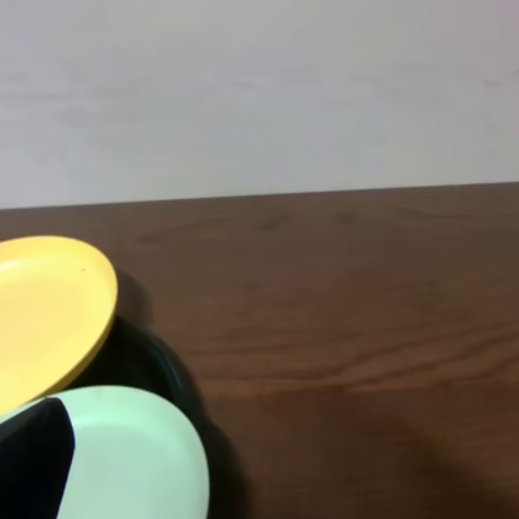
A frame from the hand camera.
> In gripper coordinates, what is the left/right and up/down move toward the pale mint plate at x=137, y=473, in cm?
8.3 cm to the left / 14.2 cm down
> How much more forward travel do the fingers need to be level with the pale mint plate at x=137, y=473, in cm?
11.0 cm
